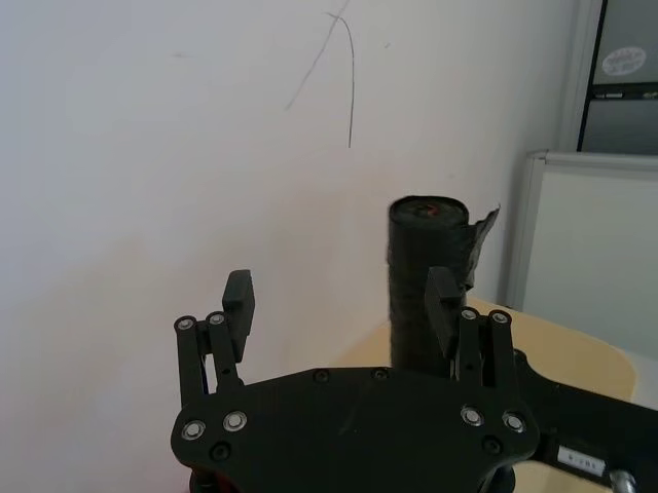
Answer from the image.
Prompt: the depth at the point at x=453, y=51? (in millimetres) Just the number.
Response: 487

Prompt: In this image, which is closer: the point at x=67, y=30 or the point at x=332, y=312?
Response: point at x=67, y=30

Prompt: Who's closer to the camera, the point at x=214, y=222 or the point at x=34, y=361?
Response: point at x=34, y=361

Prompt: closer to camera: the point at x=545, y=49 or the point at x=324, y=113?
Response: point at x=324, y=113

